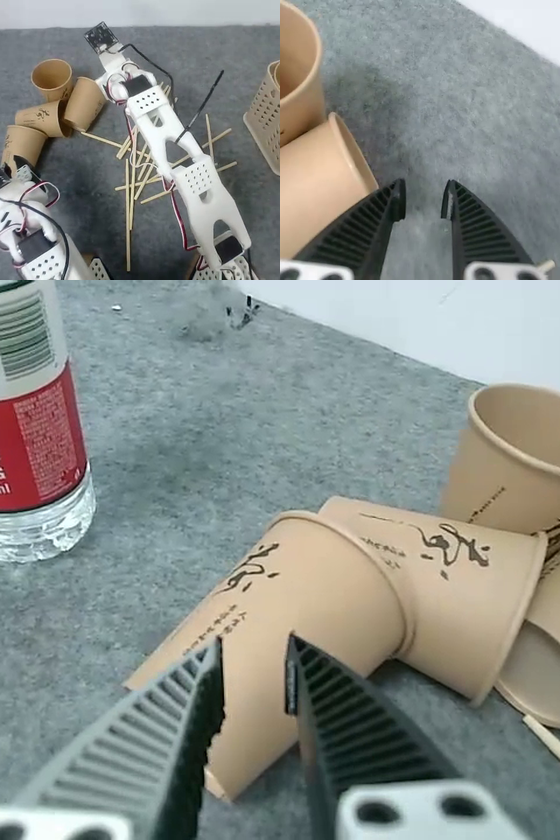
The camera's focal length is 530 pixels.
[request] How much farther than point (531, 528) is point (414, 453) from the camera? [centimetres] Format: JSON
[reply] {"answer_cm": 10.1}
[request] Along the viewing direction, how far away is point (504, 615)? [centimetres] Format: JSON
[reply] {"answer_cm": 18.1}
[request] When you look at this picture and think about how far things are from the camera, which would you say is nearer, point (466, 369) or point (25, 487)? Format: JSON
[reply] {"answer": "point (25, 487)"}
[request] Estimate the distance from the camera to point (39, 674). [centimetres] Format: JSON
[reply] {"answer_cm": 19.6}
